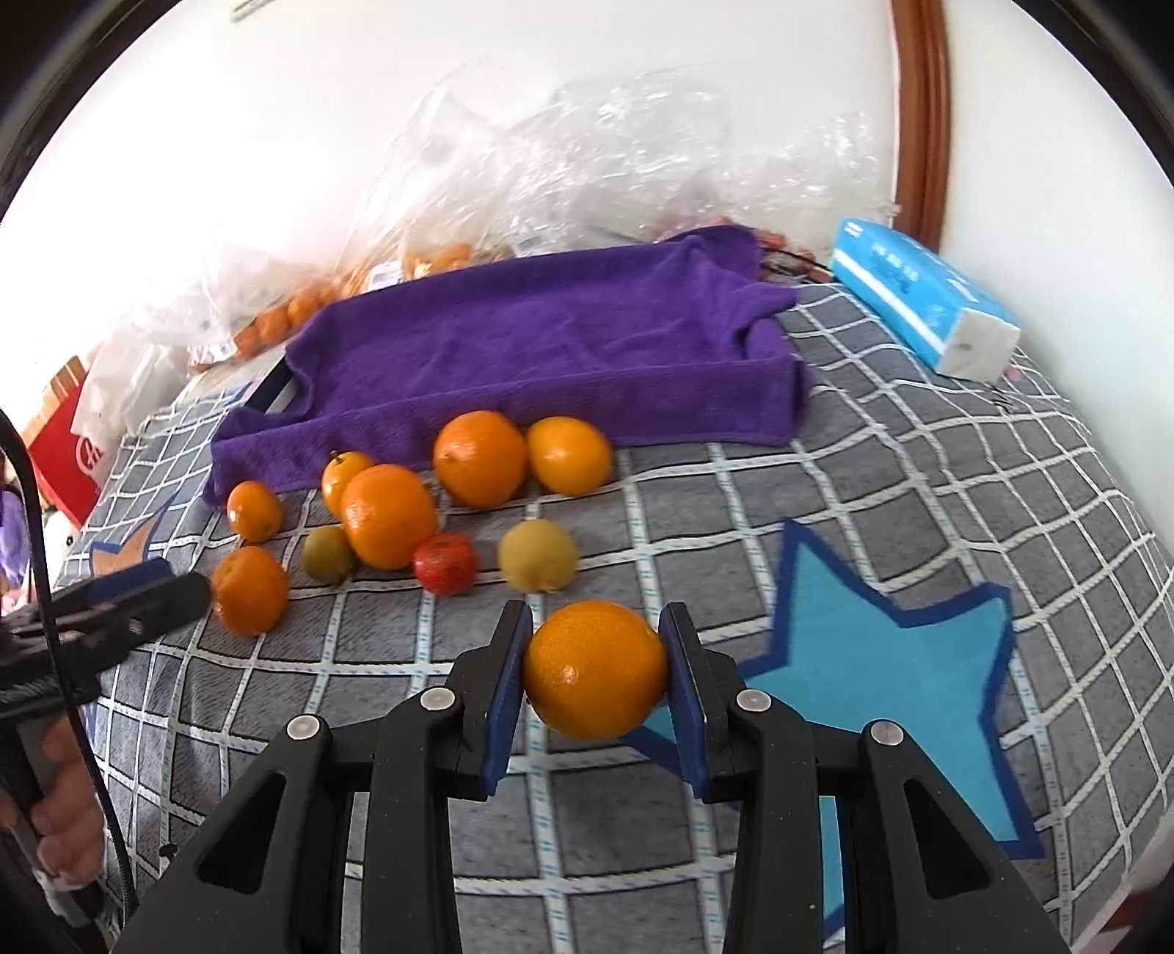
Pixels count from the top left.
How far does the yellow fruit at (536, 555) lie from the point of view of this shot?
~15.3 centimeters.
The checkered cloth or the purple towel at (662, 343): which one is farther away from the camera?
The purple towel.
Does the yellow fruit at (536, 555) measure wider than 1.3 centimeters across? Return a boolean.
True
